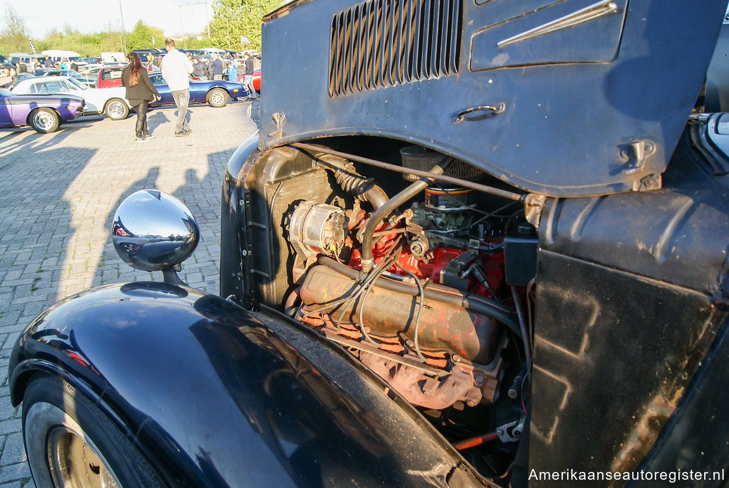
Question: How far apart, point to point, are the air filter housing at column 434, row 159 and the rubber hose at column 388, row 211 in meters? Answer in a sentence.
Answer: Going straight from the air filter housing at column 434, row 159 to the rubber hose at column 388, row 211 covers 0.18 metres.

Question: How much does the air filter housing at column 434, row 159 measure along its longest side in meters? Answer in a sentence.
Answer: The estimate for the length of the air filter housing at column 434, row 159 is 0.22 metres.

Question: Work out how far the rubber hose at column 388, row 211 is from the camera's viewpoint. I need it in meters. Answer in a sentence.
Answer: From the lens, the rubber hose at column 388, row 211 is about 1.53 metres away.

